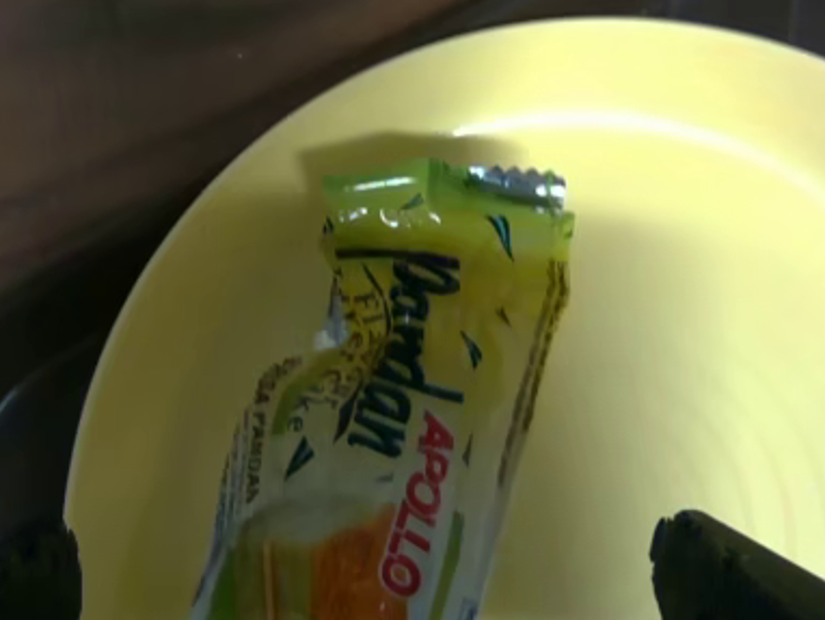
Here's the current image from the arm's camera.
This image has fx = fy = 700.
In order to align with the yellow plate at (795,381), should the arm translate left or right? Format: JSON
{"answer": "right"}
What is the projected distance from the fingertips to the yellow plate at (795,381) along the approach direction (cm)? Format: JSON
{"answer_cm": 4.1}
